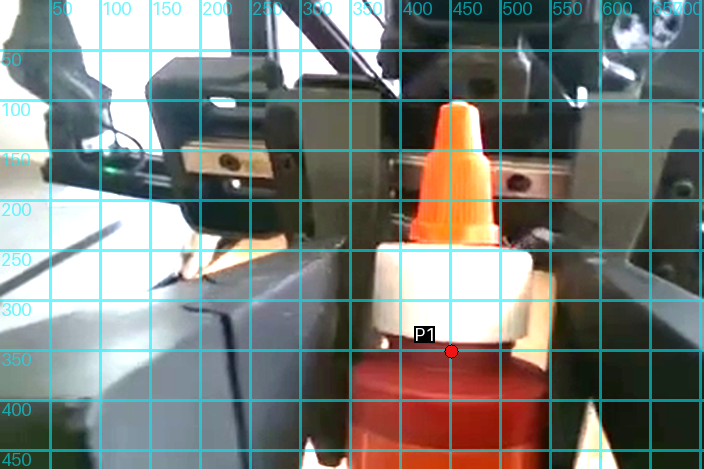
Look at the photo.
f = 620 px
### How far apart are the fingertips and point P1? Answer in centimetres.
2 cm

